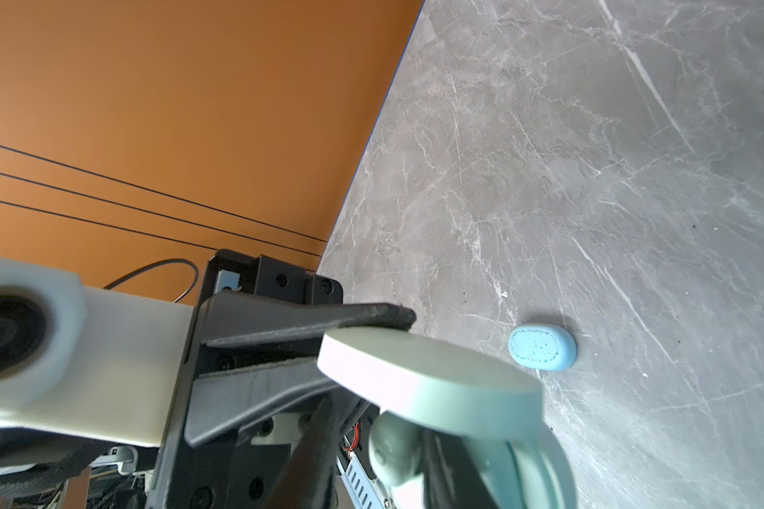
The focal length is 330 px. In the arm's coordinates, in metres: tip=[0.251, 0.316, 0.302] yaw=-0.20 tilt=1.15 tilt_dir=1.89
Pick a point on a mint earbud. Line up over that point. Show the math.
Mint earbud: at (395, 450)
Going straight down, the gripper lands at: (383, 414)
Error right in the image ~ 0.003 m
Error up in the image ~ -0.009 m
Image right, in the arm's axes = (cos(yaw), sin(yaw)) = (cos(-0.20), sin(-0.20)) = (0.980, -0.199)
Image up, in the arm's axes = (-sin(yaw), cos(yaw)) = (0.199, 0.980)
Move = error right * image right + error up * image up = 0.003 * (0.980, -0.199) + (-0.009) * (0.199, 0.980) = (0.001, -0.009) m
Target = tip + move = (0.251, 0.316) + (0.001, -0.009) = (0.252, 0.307) m
Length of the move = sqrt(0.001**2 + (-0.009)**2) = 0.009 m
Already lined up (within 0.02 m)? 0.009 < 0.02, so yes
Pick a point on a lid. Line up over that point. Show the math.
Lid: at (428, 374)
Going straight down, the gripper lands at: (383, 414)
Error right in the image ~ 0.036 m
Error up in the image ~ 0.008 m
Image right, in the arm's axes = (cos(yaw), sin(yaw)) = (cos(-0.20), sin(-0.20)) = (0.980, -0.199)
Image up, in the arm's axes = (-sin(yaw), cos(yaw)) = (0.199, 0.980)
Move = error right * image right + error up * image up = 0.036 * (0.980, -0.199) + 0.008 * (0.199, 0.980) = (0.037, 0.001) m
Target = tip + move = (0.251, 0.316) + (0.037, 0.001) = (0.288, 0.317) m
Length of the move = sqrt(0.037**2 + 0.001**2) = 0.037 m
Already lined up (within 0.02 m)? 0.037 >= 0.02, so no
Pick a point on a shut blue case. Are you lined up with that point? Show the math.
Shut blue case: at (543, 347)
Going straight down, the gripper lands at: (383, 414)
Error right in the image ~ -0.057 m (measured in the arm's xy plane; from this camera angle, the point appears right of the landing spot)
Error up in the image ~ 0.040 m
Image right, in the arm's axes = (cos(yaw), sin(yaw)) = (cos(-0.20), sin(-0.20)) = (0.980, -0.199)
Image up, in the arm's axes = (-sin(yaw), cos(yaw)) = (0.199, 0.980)
Move = error right * image right + error up * image up = -0.057 * (0.980, -0.199) + 0.040 * (0.199, 0.980) = (-0.048, 0.051) m
Target = tip + move = (0.251, 0.316) + (-0.048, 0.051) = (0.203, 0.367) m
Length of the move = sqrt((-0.048)**2 + 0.051**2) = 0.070 m
Lined up (within 0.02 m)? 0.070 >= 0.02, so no
